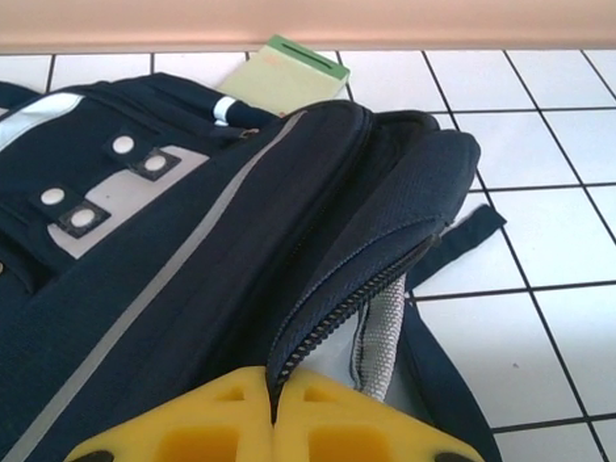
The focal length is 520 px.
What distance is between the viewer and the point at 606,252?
468 mm

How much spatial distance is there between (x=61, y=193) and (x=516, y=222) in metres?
0.381

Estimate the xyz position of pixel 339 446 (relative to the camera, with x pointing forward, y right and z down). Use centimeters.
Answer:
(7.5, 0.4, 3.0)

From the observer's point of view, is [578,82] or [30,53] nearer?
[30,53]

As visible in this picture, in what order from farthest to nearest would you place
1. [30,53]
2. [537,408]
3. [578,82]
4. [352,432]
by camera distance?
[578,82]
[30,53]
[537,408]
[352,432]

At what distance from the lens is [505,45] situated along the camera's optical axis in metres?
0.622

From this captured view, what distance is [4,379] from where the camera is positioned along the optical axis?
25.9cm

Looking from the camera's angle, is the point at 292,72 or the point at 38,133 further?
the point at 292,72

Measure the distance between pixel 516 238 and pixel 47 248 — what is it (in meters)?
0.377

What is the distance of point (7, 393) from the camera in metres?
0.254

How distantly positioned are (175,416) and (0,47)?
0.566 m

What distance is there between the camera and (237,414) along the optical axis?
7.5 centimetres

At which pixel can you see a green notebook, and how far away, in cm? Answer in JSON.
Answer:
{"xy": [289, 75], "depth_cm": 51.2}

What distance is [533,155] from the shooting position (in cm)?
52.1

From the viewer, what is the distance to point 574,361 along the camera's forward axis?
1.334ft

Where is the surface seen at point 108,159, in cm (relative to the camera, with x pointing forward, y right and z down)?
(39.8, -15.8, -5.7)

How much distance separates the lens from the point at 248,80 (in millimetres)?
508

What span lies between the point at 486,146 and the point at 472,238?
0.115m
